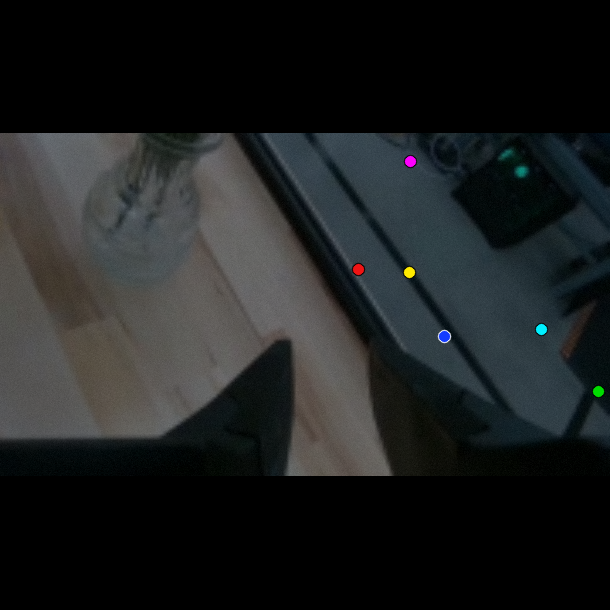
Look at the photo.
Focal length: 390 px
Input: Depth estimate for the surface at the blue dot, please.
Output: 6.0ft
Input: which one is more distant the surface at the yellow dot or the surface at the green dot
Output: the surface at the green dot
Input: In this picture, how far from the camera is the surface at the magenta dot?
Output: 8.2ft
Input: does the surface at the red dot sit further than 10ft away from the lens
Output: no
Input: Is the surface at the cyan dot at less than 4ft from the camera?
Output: no
